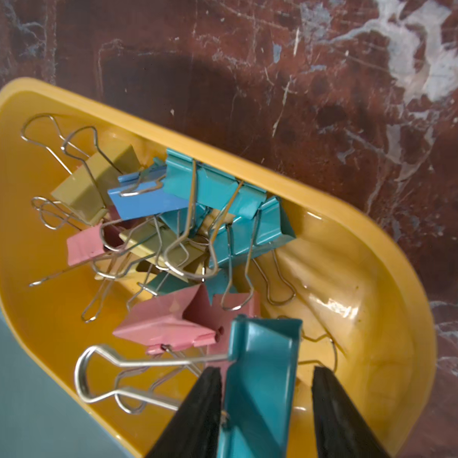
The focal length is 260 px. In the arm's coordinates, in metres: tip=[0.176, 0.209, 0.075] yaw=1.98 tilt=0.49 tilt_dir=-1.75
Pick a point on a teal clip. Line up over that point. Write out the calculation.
Teal clip: at (263, 396)
Where the gripper would land: (266, 377)
Offset right in the picture ≈ 0.003 m
Offset up in the picture ≈ 0.002 m
Picture right, in the arm's axes = (cos(yaw), sin(yaw)) = (cos(1.98), sin(1.98)) = (-0.398, 0.917)
Picture up, in the arm's axes = (-sin(yaw), cos(yaw)) = (-0.917, -0.398)
Move = offset right × picture right + offset up × picture up = 0.003 × (-0.398, 0.917) + 0.002 × (-0.917, -0.398) = (-0.003, 0.002) m
Goal = tip + move = (0.176, 0.209) + (-0.003, 0.002) = (0.173, 0.211) m
Length of the move = √((-0.003)² + 0.002²) = 0.004 m
Lined up already (within 0.02 m)? 0.004 < 0.02, so yes
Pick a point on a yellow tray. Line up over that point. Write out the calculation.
Yellow tray: at (17, 222)
Where the gripper would land: (266, 377)
Offset right in the picture ≈ -0.187 m
Offset up in the picture ≈ 0.038 m
Picture right, in the arm's axes = (cos(yaw), sin(yaw)) = (cos(1.98), sin(1.98)) = (-0.398, 0.917)
Picture up, in the arm's axes = (-sin(yaw), cos(yaw)) = (-0.917, -0.398)
Move = offset right × picture right + offset up × picture up = -0.187 × (-0.398, 0.917) + 0.038 × (-0.917, -0.398) = (0.040, -0.187) m
Goal = tip + move = (0.176, 0.209) + (0.040, -0.187) = (0.216, 0.022) m
Length of the move = √(0.040² + (-0.187)²) = 0.191 m
Lined up already (within 0.02 m)? 0.191 ≥ 0.02, so no
